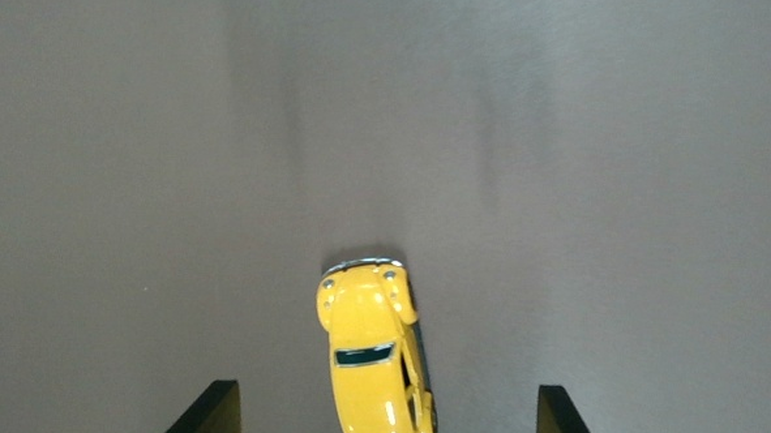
Do you have the car in sight? Return a boolean.

True

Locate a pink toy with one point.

There isn't a pink toy in this view.

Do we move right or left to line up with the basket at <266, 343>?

I'd need a view that shows the basket, and this one doesn't.

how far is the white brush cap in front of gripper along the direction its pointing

I'd need a view that shows the white brush cap, and this one doesn't.

